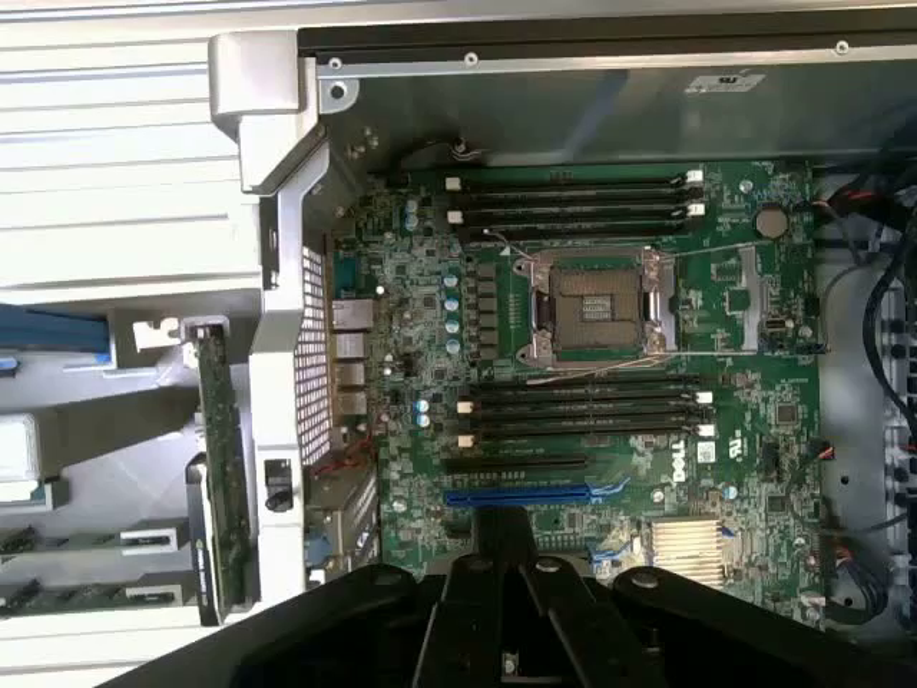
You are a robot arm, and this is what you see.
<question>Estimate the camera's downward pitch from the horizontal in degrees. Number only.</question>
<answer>87</answer>
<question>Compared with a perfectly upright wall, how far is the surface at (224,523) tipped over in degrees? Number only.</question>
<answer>1</answer>
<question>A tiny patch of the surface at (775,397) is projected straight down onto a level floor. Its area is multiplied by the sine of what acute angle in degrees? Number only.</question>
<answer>87</answer>
